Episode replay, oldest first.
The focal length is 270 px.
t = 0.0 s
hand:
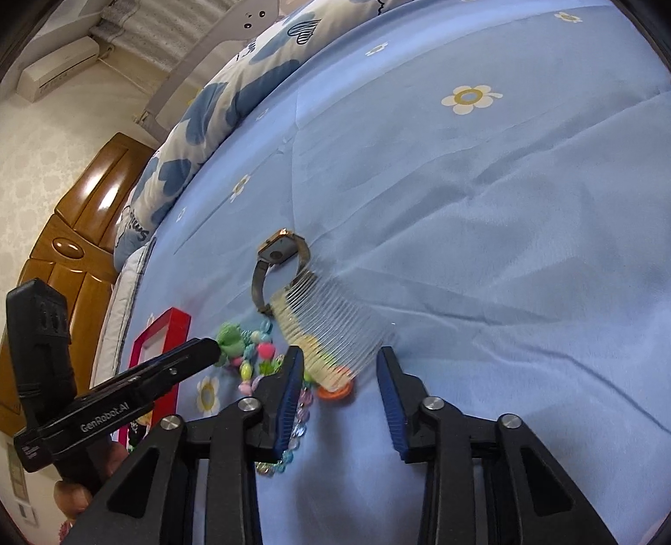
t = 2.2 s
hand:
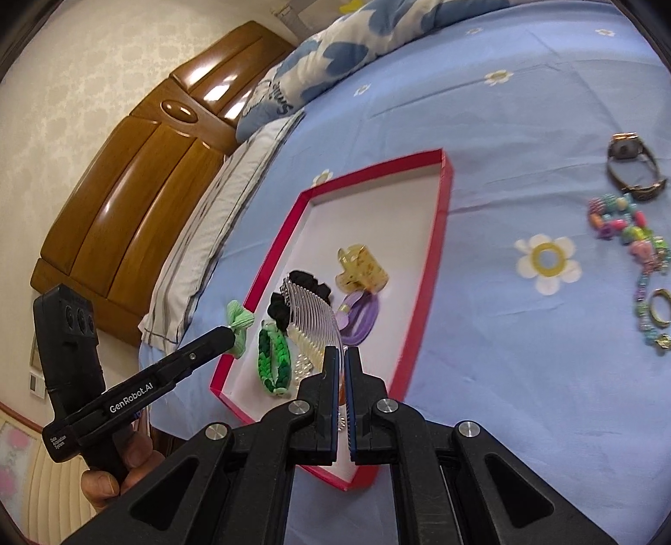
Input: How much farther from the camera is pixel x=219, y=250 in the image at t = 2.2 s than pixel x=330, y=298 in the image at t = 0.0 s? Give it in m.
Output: 0.395 m
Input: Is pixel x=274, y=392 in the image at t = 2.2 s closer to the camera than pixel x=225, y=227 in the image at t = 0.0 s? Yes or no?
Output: yes
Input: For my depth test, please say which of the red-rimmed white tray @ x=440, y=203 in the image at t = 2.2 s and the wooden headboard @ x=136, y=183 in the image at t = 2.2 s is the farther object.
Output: the wooden headboard
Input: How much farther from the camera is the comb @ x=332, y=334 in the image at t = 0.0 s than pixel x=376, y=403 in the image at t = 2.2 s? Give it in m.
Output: 0.069 m
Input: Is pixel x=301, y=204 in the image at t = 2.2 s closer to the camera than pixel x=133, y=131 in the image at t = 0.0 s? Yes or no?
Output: yes
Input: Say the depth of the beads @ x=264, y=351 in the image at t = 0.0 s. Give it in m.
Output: 0.170 m
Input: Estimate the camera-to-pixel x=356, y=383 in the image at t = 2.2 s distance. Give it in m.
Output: 0.091 m
